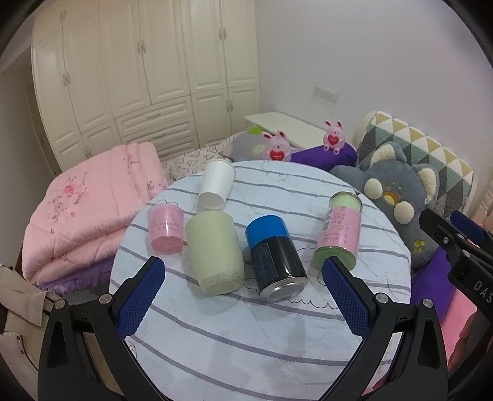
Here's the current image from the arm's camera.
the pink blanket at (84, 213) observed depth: 25.2 in
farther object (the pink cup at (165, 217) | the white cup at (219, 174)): the white cup
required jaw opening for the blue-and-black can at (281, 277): 2.4 in
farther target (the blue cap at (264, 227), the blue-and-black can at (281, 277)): the blue cap
